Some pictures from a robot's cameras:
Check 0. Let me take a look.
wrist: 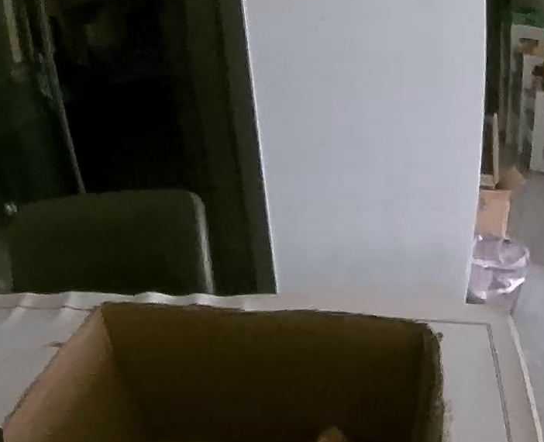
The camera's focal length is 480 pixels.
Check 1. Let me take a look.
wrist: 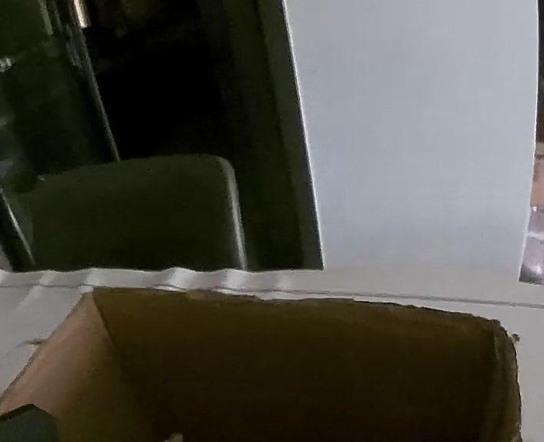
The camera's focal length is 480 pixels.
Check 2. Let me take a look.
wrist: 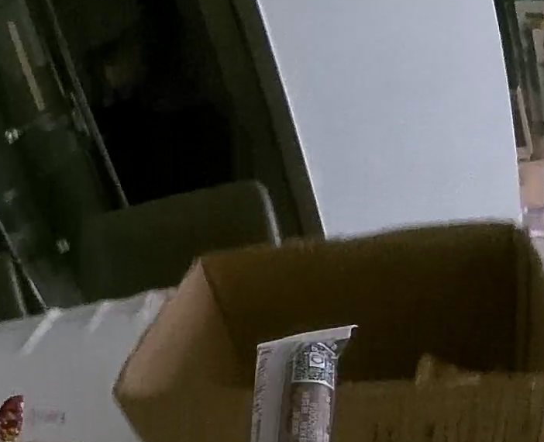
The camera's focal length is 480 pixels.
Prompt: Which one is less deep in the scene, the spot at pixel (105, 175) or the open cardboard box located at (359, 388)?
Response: open cardboard box located at (359, 388)

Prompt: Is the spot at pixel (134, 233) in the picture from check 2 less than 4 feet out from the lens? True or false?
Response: true

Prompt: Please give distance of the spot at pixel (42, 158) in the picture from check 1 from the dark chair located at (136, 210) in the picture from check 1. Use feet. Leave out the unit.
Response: 4.3

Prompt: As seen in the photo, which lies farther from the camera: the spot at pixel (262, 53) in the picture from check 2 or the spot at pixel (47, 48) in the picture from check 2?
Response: spot at pixel (47, 48) in the picture from check 2

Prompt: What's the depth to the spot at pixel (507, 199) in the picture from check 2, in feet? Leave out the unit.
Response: 4.2

